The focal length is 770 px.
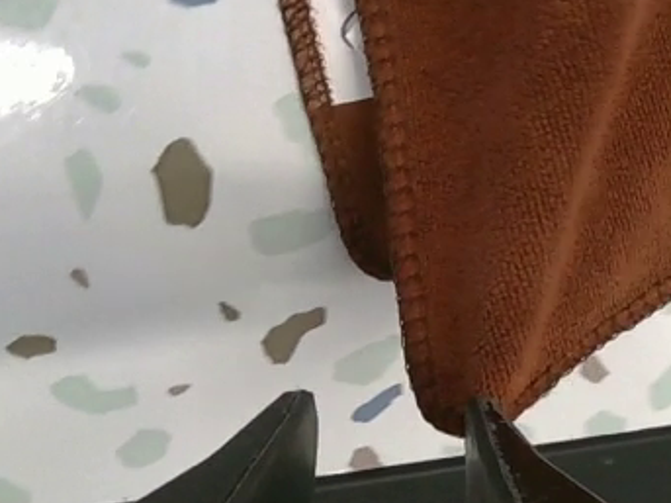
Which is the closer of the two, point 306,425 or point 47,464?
point 306,425

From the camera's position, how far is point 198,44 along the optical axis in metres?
0.163

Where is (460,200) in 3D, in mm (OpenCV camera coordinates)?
(27, -11, 159)

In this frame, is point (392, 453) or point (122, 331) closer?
point (122, 331)

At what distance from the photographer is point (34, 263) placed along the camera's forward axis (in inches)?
7.00

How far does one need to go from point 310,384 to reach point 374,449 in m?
0.031

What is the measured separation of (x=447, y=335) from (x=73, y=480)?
110mm

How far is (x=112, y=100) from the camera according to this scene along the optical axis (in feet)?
0.544

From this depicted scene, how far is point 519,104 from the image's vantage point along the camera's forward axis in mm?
155

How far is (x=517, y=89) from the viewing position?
0.509ft

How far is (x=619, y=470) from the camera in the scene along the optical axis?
0.237 m

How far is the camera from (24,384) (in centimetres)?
19.0

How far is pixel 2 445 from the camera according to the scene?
0.197 m

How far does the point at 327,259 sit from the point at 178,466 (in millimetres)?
71

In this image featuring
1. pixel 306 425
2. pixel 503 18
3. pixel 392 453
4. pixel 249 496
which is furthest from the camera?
pixel 392 453

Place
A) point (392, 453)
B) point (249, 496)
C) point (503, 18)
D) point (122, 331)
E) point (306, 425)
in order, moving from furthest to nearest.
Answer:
point (392, 453), point (122, 331), point (503, 18), point (306, 425), point (249, 496)

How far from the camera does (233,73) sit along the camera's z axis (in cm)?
16.7

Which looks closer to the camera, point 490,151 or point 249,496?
point 249,496

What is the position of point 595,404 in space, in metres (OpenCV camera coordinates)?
(0.080, 0.047, 0.225)

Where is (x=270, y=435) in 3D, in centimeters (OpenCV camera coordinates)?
(-1.0, 2.8, 11.8)

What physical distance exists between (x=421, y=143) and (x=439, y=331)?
0.130 ft

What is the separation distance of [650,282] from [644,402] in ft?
0.211
